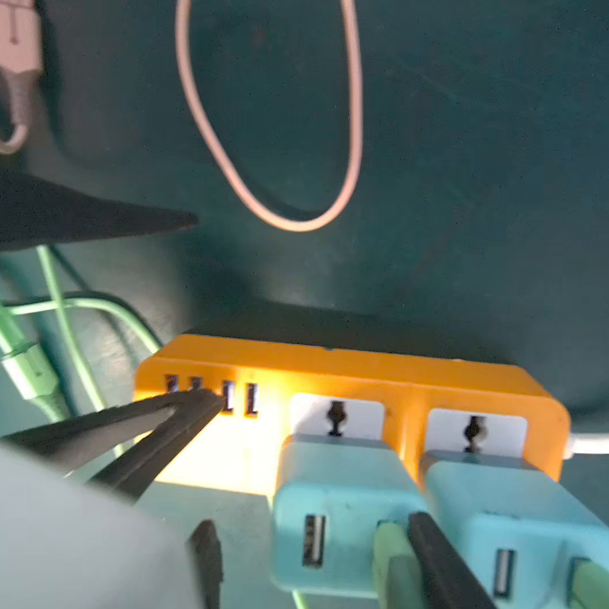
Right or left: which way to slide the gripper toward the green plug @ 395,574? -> Going by the photo, right.
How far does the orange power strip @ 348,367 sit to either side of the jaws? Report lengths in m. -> 0.015 metres to the right to line up with the orange power strip @ 348,367.
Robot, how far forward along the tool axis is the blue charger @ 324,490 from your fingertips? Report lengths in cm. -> 0.7 centimetres.
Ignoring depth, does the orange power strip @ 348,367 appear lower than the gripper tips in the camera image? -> Nope.
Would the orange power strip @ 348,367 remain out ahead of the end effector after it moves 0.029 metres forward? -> Yep
